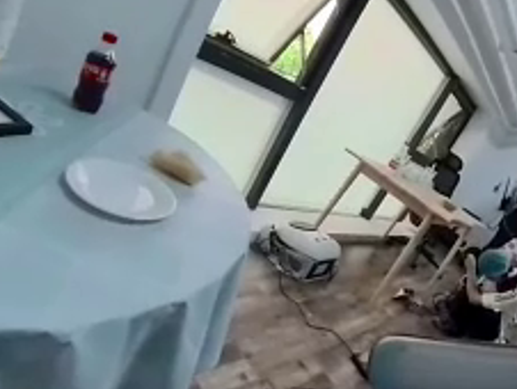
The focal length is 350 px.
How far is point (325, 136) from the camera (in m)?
2.431
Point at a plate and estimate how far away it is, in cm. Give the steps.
Location: (120, 186)
Edges: (65, 177), (176, 205)
Apparent size = √((176 − 65)² + (205 − 177)²) = 114 px
True size ≈ 15.1 cm
Distance = focal length × true size / apparent size = 350 × 15.1 / 114 = 46.4 cm
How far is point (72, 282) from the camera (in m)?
0.276
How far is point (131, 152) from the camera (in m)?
0.572
